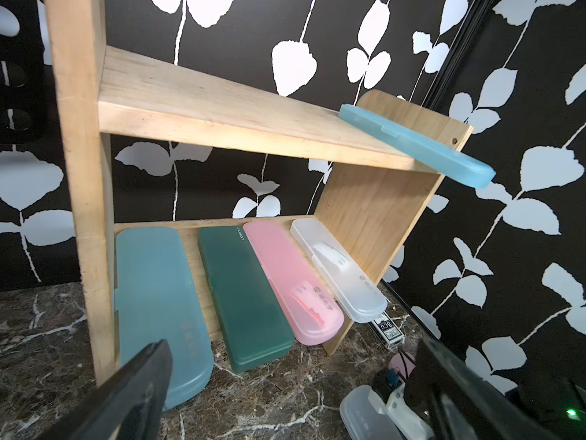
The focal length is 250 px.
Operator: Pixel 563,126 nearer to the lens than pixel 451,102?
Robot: Yes.
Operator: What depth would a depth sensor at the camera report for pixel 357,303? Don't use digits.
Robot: Thirty-six centimetres.
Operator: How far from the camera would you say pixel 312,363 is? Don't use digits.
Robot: Fifty-two centimetres.
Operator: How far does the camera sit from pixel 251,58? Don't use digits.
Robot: Forty-six centimetres.
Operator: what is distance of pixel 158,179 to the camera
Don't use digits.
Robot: Fifty-one centimetres.
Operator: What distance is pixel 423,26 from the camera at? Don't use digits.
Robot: Fifty-nine centimetres.
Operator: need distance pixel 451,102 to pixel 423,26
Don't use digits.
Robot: Twenty-two centimetres.
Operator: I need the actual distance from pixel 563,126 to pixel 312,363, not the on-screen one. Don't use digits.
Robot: Seventy-two centimetres.
